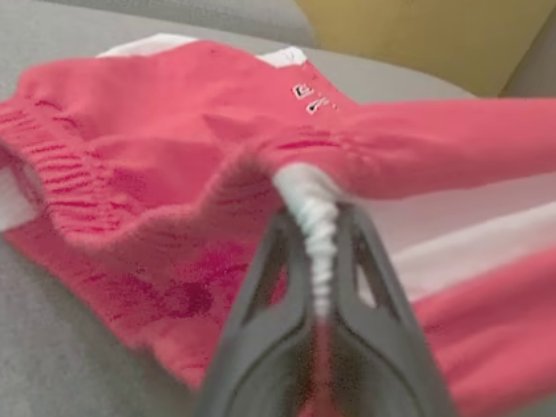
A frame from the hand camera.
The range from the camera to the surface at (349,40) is 81 cm.
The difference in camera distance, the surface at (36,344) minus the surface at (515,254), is 6 cm.
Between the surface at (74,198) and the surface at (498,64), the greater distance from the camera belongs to the surface at (498,64).
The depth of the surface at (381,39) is 79 cm.
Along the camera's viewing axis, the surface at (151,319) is 18 cm out.
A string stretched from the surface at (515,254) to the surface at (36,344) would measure 13 cm.
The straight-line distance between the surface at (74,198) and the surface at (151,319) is 4 cm.
